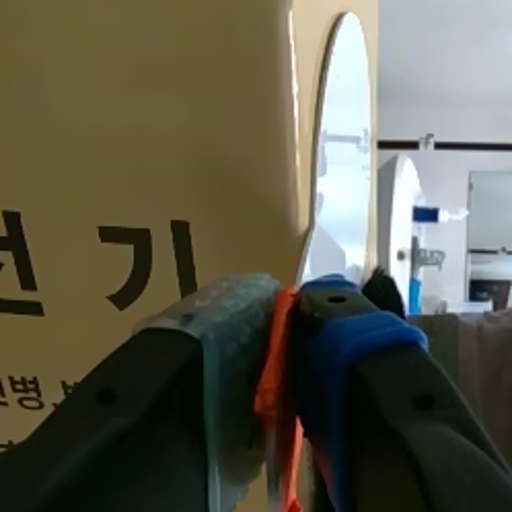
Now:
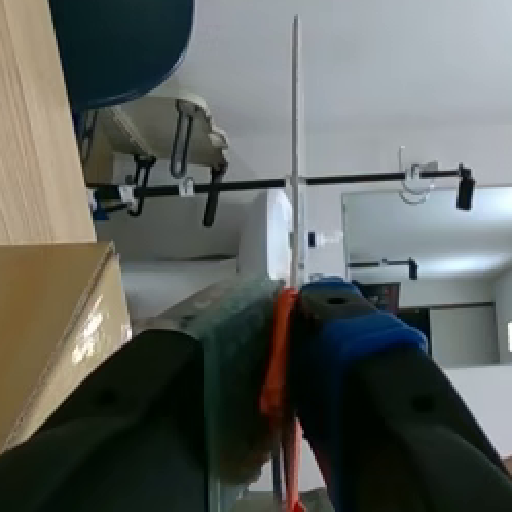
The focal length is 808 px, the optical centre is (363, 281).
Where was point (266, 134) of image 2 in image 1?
[397, 105]
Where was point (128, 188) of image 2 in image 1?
hidden
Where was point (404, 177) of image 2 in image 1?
out of view
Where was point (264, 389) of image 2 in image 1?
on the gripper
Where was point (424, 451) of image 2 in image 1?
on the gripper
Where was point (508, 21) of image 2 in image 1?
out of view
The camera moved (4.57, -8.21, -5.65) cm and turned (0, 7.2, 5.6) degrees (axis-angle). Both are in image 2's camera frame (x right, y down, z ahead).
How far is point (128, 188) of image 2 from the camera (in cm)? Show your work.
In image 1: hidden, so can't triangulate
Estimated depth ≈ 195.1 cm
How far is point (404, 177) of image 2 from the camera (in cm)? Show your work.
In image 1: out of view, so can't triangulate
Estimated depth ≈ 210.8 cm
